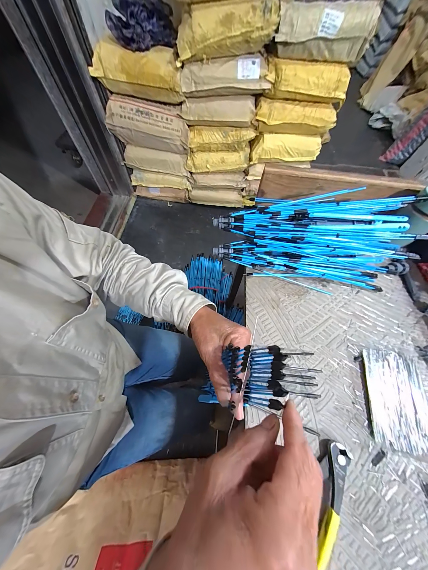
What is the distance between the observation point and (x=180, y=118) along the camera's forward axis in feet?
3.321

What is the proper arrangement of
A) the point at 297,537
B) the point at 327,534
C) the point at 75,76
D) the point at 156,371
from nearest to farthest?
1. the point at 297,537
2. the point at 327,534
3. the point at 156,371
4. the point at 75,76

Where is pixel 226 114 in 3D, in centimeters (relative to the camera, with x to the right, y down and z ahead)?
(6.8, -91.3, 99.4)

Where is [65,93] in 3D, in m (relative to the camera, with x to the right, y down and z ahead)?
(-0.741, -0.955, 0.928)

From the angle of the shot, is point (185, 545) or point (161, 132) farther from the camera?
point (161, 132)

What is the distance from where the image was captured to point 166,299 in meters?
0.269

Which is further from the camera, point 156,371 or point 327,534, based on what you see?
point 156,371

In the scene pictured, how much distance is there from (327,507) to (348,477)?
0.144ft

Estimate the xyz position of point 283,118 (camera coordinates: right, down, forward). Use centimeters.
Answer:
(36.4, -87.1, 97.1)

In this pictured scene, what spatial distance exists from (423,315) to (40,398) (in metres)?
0.564

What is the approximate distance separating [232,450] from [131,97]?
1.389 meters

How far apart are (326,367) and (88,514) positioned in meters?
0.950

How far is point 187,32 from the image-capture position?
0.729 meters

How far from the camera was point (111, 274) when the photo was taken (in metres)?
0.292

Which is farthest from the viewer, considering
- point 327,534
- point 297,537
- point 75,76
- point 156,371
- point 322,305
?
point 75,76

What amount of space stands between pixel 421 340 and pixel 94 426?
22.80 inches

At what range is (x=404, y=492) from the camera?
229mm

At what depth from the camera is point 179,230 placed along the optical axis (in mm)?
1349

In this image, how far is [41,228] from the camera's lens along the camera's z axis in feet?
0.624

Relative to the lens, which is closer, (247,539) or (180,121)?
(247,539)

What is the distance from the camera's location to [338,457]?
23.1 cm

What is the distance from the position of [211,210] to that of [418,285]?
1.276 meters

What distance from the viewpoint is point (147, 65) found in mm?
843
